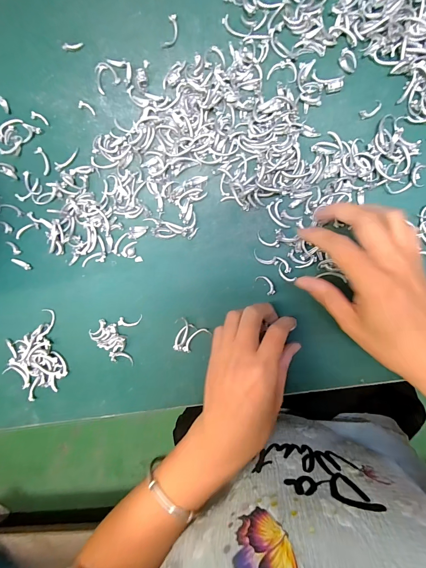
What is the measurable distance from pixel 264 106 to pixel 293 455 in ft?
1.044

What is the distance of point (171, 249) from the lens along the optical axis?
29.0cm

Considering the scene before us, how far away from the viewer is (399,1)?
9.94 inches

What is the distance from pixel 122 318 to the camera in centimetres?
29.3

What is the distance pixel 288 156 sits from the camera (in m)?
0.266

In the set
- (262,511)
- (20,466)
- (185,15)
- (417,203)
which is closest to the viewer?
(262,511)

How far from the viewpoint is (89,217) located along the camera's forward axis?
11.59 inches

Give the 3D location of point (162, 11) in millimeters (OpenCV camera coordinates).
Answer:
(-51, -275, 289)

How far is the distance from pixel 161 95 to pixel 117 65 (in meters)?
0.058

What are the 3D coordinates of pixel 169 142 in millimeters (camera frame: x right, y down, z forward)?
(-43, -142, 287)

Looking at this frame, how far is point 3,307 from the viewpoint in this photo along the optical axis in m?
0.309

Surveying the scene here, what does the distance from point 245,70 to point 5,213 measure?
29.0 cm

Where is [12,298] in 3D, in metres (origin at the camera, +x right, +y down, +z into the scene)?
(-0.215, 0.016, 0.307)

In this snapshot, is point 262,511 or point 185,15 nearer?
point 262,511

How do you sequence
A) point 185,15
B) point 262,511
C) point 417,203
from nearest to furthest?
point 262,511
point 417,203
point 185,15

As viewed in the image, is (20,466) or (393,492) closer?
(393,492)

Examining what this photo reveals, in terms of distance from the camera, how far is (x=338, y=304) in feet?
0.733

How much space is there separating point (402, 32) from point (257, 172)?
172 millimetres

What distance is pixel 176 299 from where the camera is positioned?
291 millimetres

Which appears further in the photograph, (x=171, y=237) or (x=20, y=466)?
(x=20, y=466)

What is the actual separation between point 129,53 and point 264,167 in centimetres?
18.5

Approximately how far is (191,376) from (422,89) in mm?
340

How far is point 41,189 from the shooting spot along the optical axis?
30.6 centimetres
